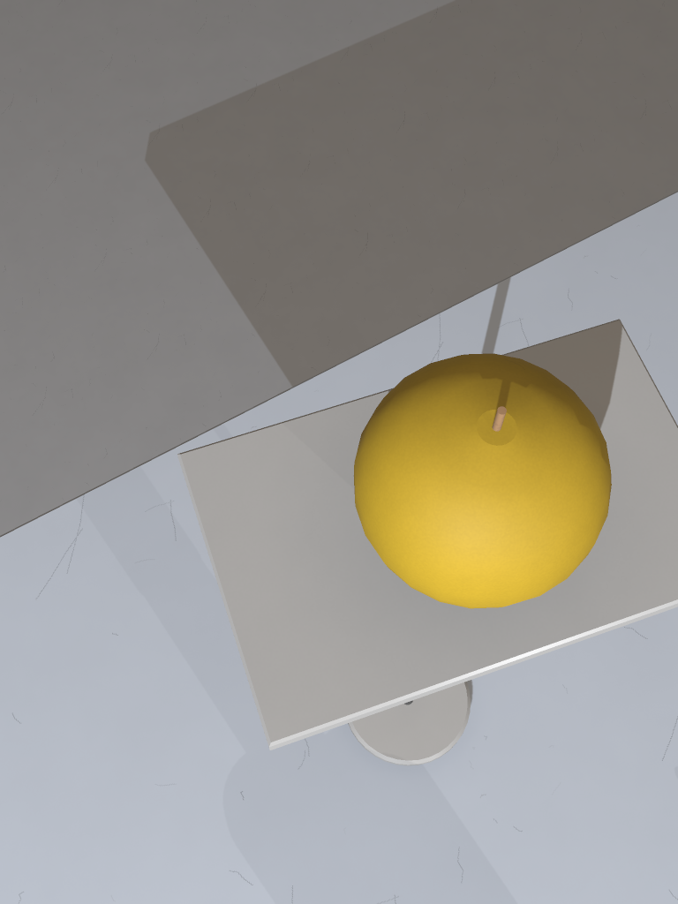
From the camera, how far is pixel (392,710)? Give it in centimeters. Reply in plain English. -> Looking through the camera, pixel (392,710) is about 62.4 cm away.
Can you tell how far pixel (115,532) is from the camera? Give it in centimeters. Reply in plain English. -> The distance between the lens and pixel (115,532) is 67.9 cm.
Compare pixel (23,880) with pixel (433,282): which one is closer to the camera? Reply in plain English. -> Of the two, pixel (23,880) and pixel (433,282), the one nearest the camera is pixel (23,880).
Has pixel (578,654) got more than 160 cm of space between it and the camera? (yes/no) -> No
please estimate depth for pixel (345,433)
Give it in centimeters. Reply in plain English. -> The photo places pixel (345,433) at a depth of 37.8 cm.
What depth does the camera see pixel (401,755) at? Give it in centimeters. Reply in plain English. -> In this image, the depth of pixel (401,755) is roughly 61.2 cm.
